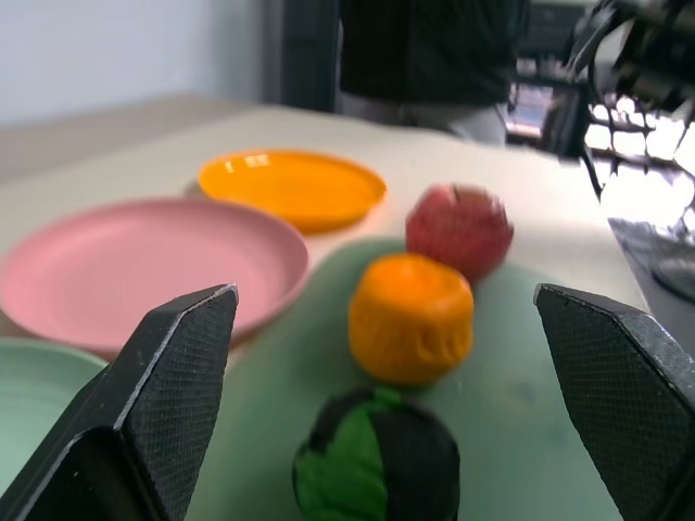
Query: So how far away from us is pixel column 286, row 317 in this picture?
Result: The distance between the camera and pixel column 286, row 317 comes out to 10.7 inches.
Query: What's the distance from my viewpoint to pixel column 318, row 178?
Result: Pixel column 318, row 178 appears at a camera distance of 20.0 inches.
Query: Distance from pixel column 421, row 261 to pixel column 367, row 165?
Result: The Euclidean distance from pixel column 367, row 165 to pixel column 421, row 261 measures 14.6 inches.
